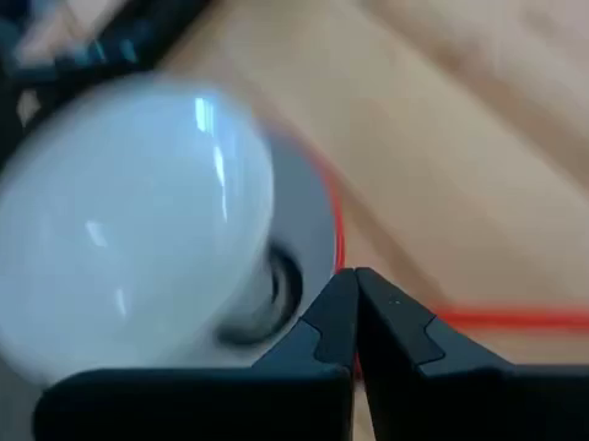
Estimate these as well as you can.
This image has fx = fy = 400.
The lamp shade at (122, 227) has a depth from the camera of 12.7 cm.
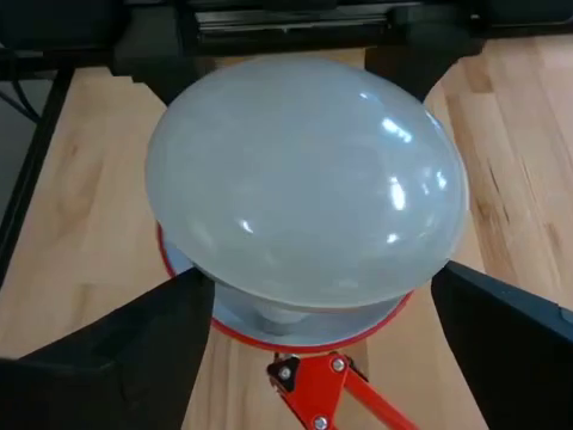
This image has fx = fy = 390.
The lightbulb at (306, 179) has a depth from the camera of 8.7 cm.
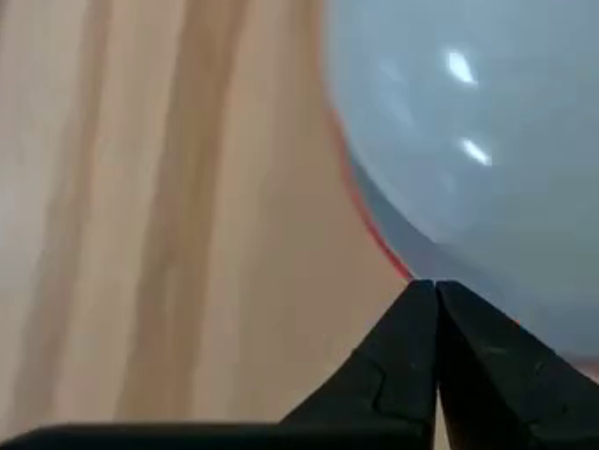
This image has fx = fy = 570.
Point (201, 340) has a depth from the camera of 24.5 cm.
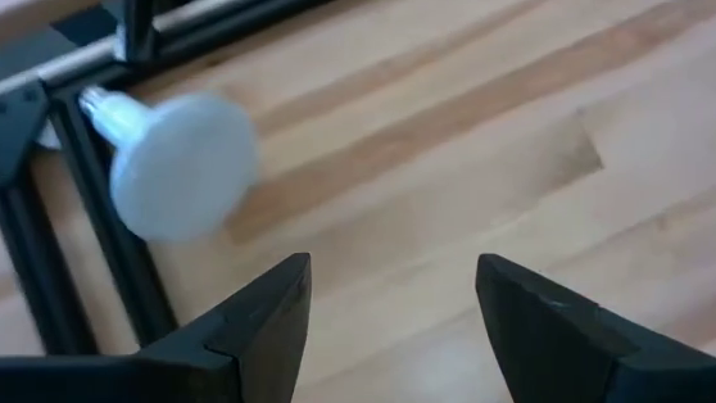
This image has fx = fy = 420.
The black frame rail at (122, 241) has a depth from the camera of 27.1 cm.
